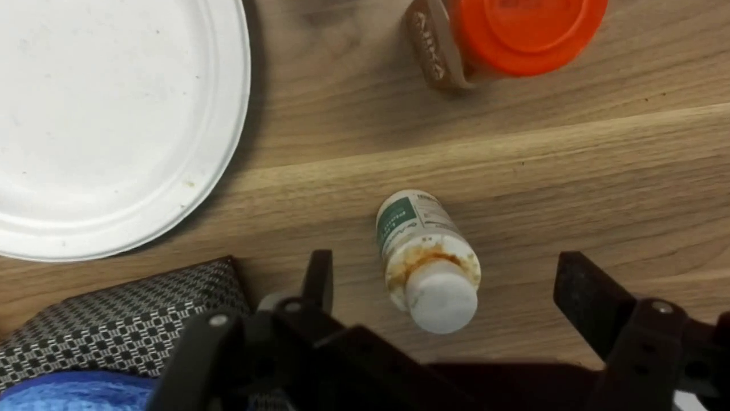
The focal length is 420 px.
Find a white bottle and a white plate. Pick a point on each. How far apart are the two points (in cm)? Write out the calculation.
White bottle: pixel (426, 253), depth ≈ 17.7 cm
White plate: pixel (125, 70), depth ≈ 22.0 cm
Gap across the image ≈ 17.7 cm
Depth gap = 22.0 − 17.7 = 4.3 cm
Distance = √(gap across the image² + depth gap²) = √(17.7² + 4.3²) = 18.2 cm
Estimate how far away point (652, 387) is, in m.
0.08
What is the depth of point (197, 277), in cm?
22.2
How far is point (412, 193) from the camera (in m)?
0.23
